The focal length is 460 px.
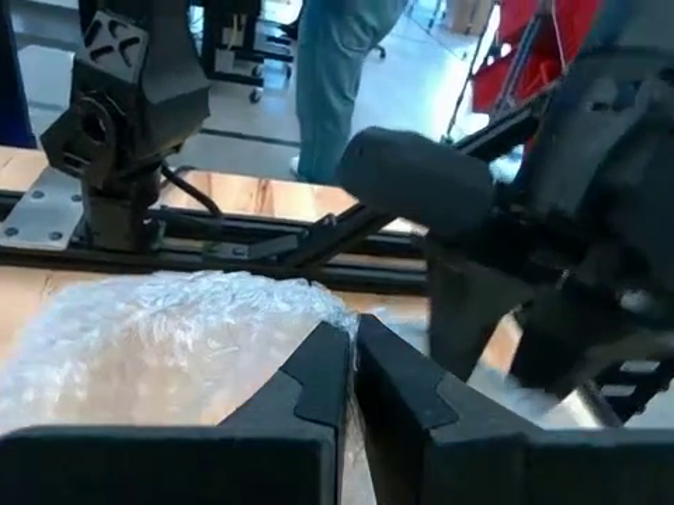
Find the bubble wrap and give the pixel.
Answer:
(162, 352)

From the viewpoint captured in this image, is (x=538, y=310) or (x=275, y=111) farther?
(x=275, y=111)

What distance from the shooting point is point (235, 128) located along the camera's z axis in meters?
2.50

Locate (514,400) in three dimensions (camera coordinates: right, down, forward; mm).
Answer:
(78, 66, 204)

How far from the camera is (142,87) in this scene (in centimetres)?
26.2

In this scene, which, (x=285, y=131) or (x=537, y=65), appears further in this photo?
(x=285, y=131)

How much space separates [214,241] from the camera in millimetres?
383

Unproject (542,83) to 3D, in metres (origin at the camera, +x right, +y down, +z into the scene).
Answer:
(0.796, -0.657, 1.805)

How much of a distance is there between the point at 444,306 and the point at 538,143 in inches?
2.91

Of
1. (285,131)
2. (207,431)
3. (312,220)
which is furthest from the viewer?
(285,131)

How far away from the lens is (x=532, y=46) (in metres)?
1.88

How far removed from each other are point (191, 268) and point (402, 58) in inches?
165.44

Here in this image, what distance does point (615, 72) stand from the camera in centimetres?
16.4

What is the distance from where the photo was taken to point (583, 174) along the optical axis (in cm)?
16.6

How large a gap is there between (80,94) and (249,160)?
6.649 ft

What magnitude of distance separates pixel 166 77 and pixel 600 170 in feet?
0.79

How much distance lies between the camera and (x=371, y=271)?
0.41 metres

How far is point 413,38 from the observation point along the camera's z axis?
4.78 meters
